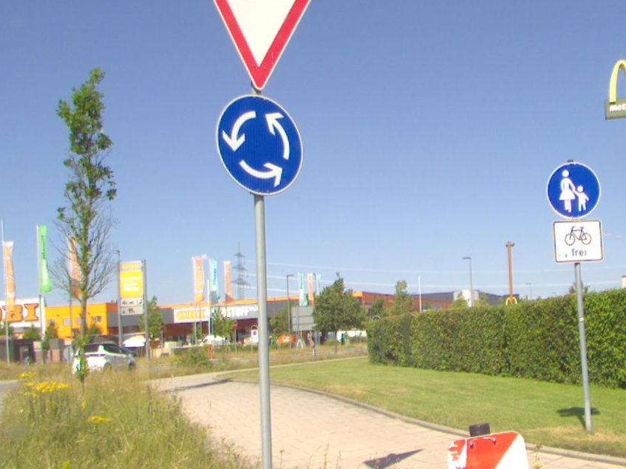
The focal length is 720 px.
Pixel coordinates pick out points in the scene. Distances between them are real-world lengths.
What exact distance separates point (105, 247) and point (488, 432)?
944 centimetres

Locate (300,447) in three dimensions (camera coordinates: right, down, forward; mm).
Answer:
(-132, 2321, 8019)

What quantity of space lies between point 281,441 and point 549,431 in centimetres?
325

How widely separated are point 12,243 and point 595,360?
1732 inches

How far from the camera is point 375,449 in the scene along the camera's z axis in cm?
776

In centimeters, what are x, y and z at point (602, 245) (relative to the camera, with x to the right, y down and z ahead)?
(316, 10, 767)

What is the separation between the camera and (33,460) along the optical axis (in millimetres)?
7502

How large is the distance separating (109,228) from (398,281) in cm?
4307

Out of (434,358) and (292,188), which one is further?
(434,358)

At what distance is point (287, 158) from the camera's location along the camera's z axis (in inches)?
181

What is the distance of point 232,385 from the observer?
17493 millimetres

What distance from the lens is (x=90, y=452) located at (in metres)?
7.74

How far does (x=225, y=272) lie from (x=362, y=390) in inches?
2602

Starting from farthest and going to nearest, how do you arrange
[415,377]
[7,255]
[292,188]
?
[7,255] > [415,377] > [292,188]

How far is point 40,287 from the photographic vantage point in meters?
51.9

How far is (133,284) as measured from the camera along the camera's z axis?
53.6 m

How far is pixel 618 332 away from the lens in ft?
37.9

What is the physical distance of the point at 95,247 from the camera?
14.9 m

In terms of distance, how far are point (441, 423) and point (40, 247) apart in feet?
158

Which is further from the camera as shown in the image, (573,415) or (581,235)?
(573,415)

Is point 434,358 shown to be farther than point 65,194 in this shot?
Yes

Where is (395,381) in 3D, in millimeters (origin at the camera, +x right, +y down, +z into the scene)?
(1842, 3118, 15635)

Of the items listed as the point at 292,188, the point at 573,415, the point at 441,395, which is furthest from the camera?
the point at 441,395
